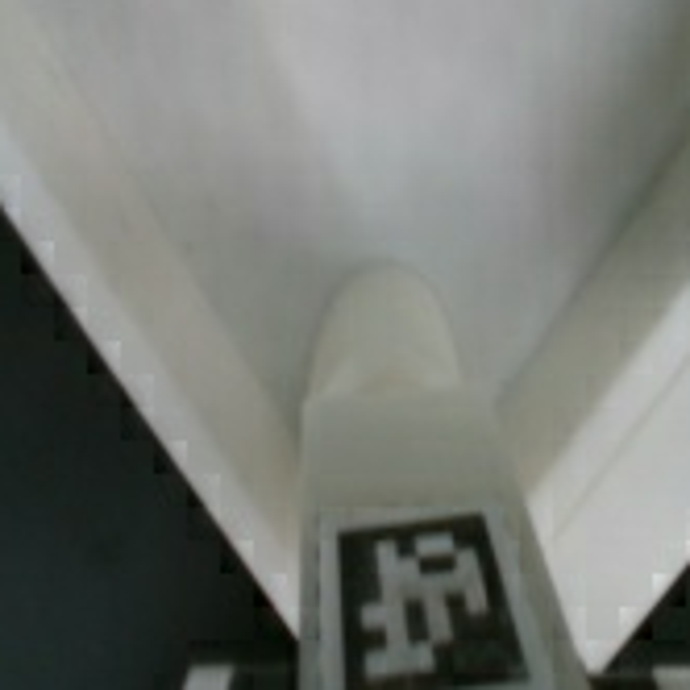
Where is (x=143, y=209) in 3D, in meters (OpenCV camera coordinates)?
(-0.040, -0.015, 0.135)

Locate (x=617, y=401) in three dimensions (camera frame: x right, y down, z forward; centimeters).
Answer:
(5.0, 0.6, 11.7)

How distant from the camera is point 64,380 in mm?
148

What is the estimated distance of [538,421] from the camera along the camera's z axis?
0.424ft

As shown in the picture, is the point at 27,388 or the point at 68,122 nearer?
the point at 68,122

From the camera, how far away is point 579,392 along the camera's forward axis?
12.3 cm

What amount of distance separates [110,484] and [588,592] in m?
0.105

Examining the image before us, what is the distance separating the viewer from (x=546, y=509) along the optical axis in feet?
0.400

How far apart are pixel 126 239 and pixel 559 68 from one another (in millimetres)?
85

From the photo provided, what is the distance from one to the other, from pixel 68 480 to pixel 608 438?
11.7 cm

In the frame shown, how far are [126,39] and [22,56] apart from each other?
0.018 metres

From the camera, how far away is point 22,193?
11.2cm

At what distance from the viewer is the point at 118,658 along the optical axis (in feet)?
0.539

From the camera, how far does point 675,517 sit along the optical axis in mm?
121

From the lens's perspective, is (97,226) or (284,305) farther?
(284,305)

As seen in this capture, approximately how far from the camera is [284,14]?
0.128 metres
